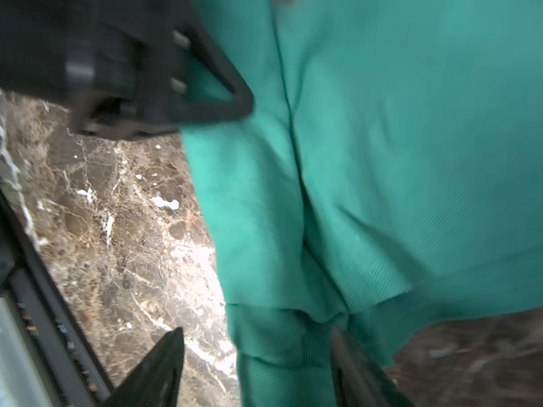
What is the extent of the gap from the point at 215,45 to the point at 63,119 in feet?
0.89

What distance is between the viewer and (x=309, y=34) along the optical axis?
6.12 inches

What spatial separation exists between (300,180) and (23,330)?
0.32m

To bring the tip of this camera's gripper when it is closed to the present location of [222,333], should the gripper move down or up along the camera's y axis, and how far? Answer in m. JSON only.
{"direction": "down", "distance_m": 0.041}

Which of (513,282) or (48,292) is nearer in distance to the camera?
(513,282)

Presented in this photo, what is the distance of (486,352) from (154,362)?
174 millimetres

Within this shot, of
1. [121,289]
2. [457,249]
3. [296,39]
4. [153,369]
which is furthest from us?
[121,289]

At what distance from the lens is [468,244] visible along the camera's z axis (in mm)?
131

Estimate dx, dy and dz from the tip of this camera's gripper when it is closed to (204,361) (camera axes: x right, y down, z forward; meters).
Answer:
(-0.045, 0.061, 0.076)

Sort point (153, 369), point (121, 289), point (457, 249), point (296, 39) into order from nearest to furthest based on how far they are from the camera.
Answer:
1. point (153, 369)
2. point (457, 249)
3. point (296, 39)
4. point (121, 289)

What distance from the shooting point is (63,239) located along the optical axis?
22.9 cm

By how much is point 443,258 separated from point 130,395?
15.3 centimetres

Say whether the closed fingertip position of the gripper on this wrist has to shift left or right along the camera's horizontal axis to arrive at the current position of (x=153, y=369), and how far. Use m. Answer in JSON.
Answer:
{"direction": "left", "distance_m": 0.029}

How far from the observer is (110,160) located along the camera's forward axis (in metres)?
0.23

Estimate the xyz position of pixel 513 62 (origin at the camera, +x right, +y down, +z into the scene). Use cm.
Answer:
(13.2, -7.2, 13.7)

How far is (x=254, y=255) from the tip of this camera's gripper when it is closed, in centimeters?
4.1

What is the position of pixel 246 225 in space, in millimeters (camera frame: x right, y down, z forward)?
(-15, 12, 127)

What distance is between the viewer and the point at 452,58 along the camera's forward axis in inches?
5.72

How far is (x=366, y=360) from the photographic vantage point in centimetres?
7.5

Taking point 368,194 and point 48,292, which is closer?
point 368,194

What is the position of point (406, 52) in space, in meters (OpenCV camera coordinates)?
(0.083, -0.087, 0.150)

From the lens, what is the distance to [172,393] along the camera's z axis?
79mm

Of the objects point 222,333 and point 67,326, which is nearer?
point 222,333

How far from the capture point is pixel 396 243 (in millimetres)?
136

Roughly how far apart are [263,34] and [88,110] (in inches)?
4.31

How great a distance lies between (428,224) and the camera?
0.13m

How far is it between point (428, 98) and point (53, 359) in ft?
1.21
